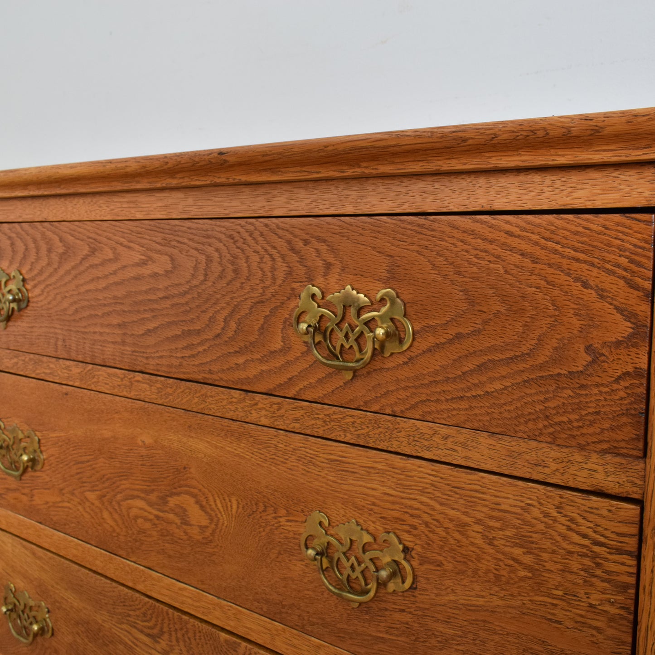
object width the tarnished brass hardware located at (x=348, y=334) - 8.8 centimetres.
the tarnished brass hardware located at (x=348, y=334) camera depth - 70.7 centimetres.
